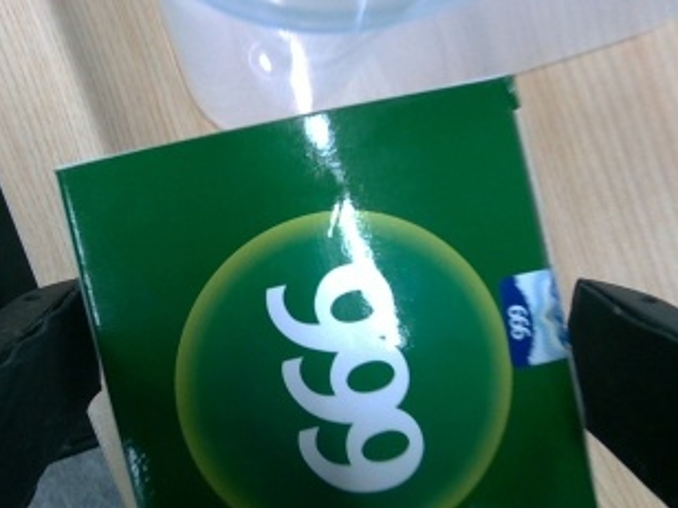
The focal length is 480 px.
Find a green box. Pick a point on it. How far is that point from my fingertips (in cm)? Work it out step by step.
Where the fingertips would meet: at (321, 291), depth: about 11.2 cm
Green box: at (324, 304), depth: about 8.2 cm
Ahead = object depth - fingertip depth = 8.2 - 11.2 = -3.0 cm
Right of the fingertips: about -0.2 cm
Down from the fingertips: about 0.0 cm
Straight-line distance = sqrt(ahead^2 + right^2 + down^2) = sqrt((-3.0)^2 + (-0.2)^2 + 0.0^2) = 3.0 cm
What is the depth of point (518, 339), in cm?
8.1
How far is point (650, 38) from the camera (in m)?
0.159
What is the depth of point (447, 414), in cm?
8.1
